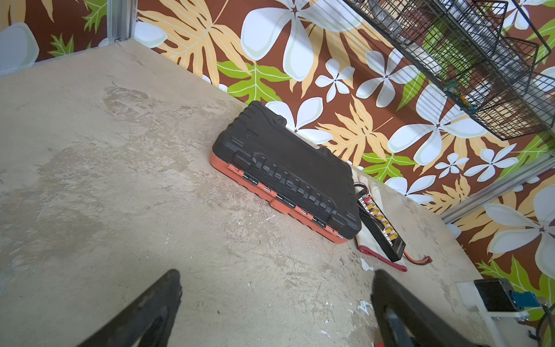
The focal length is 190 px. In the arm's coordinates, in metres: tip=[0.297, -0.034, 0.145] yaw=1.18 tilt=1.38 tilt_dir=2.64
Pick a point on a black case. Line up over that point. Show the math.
Black case: at (309, 177)
Going straight down, the gripper lands: below the picture
Offset right in the picture ~ 0.108 m
Offset up in the picture ~ 0.203 m
Picture right, in the arm's axes = (cos(yaw), sin(yaw)) = (cos(1.18), sin(1.18)) = (0.381, 0.925)
Picture up, in the arm's axes = (-sin(yaw), cos(yaw)) = (-0.925, 0.381)
Move = offset right * picture right + offset up * picture up = 0.108 * (0.381, 0.925) + 0.203 * (-0.925, 0.381) = (-0.147, 0.177) m
Target = tip + move = (0.297, -0.034) + (-0.147, 0.177) = (0.150, 0.143) m
Distance to move = sqrt((-0.147)**2 + 0.177**2) = 0.230 m
Lined up before moving (within 0.02 m)? 0.230 >= 0.02, so no
